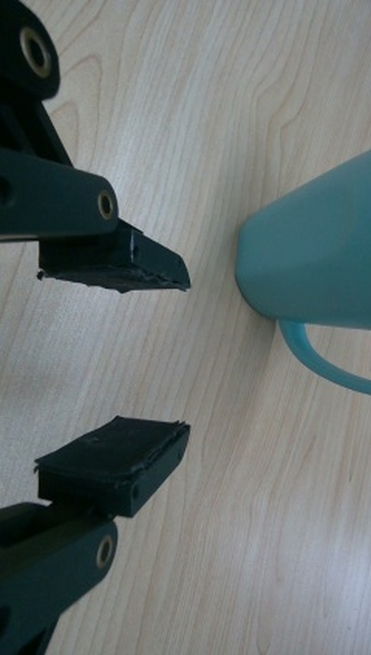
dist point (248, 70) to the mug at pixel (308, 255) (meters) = 0.14
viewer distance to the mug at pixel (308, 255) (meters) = 0.16
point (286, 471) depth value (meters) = 0.23
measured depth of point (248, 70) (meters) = 0.21
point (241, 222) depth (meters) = 0.20
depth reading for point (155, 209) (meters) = 0.17
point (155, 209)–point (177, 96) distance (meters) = 0.07
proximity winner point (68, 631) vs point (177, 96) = point (68, 631)
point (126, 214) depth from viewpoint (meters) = 0.16
